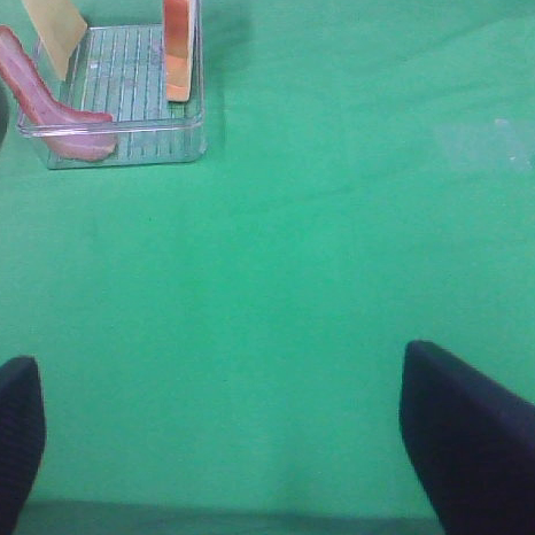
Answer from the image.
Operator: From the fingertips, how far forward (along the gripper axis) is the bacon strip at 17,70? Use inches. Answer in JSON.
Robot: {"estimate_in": 12.2}
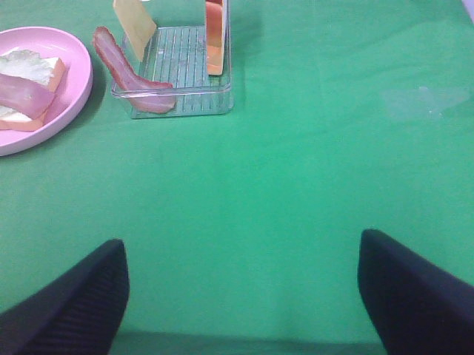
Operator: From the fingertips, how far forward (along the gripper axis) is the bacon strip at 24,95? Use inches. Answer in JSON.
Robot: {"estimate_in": 12.8}
